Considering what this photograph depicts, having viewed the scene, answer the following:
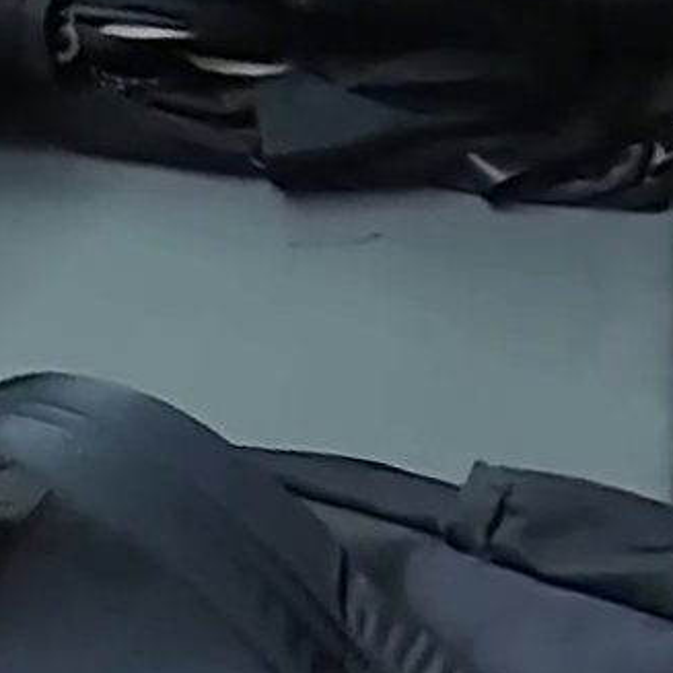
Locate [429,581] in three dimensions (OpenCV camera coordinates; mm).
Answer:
(27, 72, 386)

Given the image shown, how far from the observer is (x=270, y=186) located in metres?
0.733

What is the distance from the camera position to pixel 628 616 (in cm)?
37.3

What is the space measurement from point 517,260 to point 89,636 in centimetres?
37.6

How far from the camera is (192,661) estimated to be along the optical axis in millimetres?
360

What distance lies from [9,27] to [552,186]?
33.2 cm

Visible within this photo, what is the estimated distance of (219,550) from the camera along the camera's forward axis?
0.333 metres

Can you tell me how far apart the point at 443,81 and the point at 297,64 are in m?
0.100

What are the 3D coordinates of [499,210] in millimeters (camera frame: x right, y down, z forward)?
(88, -68, 698)

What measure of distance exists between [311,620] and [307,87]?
0.443 meters

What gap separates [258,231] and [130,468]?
1.296 feet

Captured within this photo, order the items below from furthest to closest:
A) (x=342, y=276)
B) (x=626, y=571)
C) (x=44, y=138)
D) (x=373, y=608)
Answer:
1. (x=44, y=138)
2. (x=342, y=276)
3. (x=626, y=571)
4. (x=373, y=608)

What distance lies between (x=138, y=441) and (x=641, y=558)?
0.488ft

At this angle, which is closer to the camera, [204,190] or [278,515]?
[278,515]

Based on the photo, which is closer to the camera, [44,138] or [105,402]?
[105,402]

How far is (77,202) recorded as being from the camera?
0.769 m

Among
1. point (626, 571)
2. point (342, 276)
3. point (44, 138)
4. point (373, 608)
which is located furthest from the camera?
point (44, 138)

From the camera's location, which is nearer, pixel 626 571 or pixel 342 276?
pixel 626 571

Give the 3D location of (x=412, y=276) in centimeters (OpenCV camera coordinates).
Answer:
(4.2, -3.3, 70.4)

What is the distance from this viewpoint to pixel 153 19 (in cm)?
75.6

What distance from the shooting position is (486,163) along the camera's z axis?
700 millimetres

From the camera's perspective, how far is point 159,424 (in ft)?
1.177

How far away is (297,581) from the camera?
0.339m
